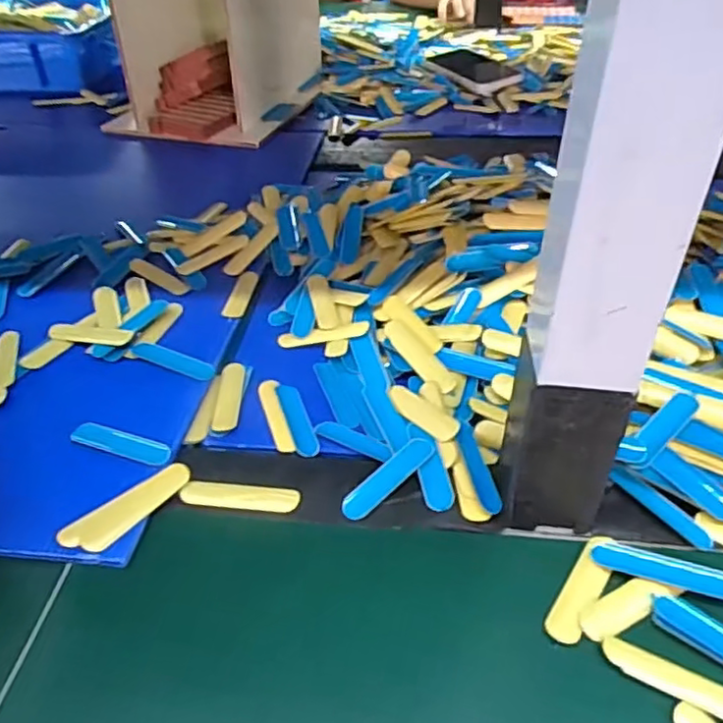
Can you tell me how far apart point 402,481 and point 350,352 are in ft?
0.37

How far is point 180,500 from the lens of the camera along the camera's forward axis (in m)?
0.34

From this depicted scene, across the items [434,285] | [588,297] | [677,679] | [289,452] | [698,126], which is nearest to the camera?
[698,126]

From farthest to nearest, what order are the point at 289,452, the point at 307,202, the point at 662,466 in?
1. the point at 307,202
2. the point at 289,452
3. the point at 662,466

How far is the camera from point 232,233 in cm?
53.1

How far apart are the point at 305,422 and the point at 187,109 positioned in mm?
562

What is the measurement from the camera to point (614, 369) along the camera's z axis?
251 mm

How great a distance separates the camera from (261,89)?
0.75m

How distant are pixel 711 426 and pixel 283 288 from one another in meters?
0.30

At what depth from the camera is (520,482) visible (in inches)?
11.85

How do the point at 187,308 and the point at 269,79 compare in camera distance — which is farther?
the point at 269,79

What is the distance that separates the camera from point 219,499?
34.0 cm

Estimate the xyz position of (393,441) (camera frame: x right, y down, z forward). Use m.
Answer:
(0.018, 0.045, 0.365)

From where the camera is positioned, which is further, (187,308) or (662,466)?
(187,308)

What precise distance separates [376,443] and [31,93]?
2.762ft

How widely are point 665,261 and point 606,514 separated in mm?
153

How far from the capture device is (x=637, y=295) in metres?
0.23

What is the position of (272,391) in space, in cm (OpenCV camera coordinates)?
(-5.6, 1.9, 40.8)

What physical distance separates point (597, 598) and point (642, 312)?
0.14m

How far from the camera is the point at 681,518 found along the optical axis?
0.32m

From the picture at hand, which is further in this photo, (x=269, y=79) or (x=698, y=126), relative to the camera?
(x=269, y=79)

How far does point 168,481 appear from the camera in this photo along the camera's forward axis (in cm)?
34.2

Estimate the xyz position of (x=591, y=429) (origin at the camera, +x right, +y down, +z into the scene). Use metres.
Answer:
(0.098, 0.029, 0.274)
